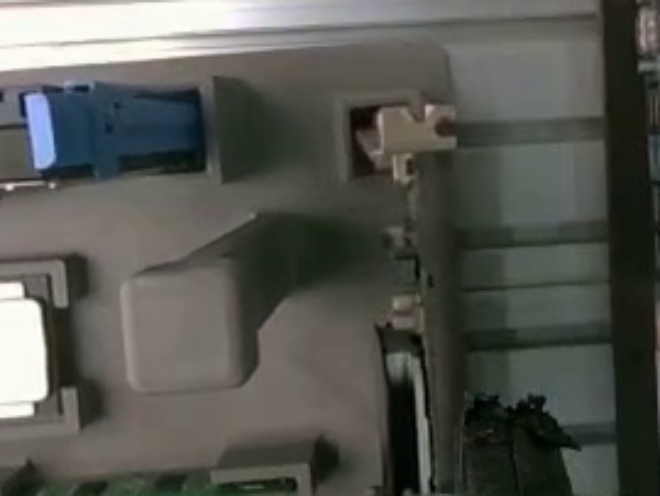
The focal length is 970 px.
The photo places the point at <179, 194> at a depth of 0.371 m.
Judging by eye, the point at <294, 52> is 0.361 m from the camera.
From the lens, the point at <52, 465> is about 0.389 m away.
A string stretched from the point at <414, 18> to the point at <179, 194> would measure 0.110 m.
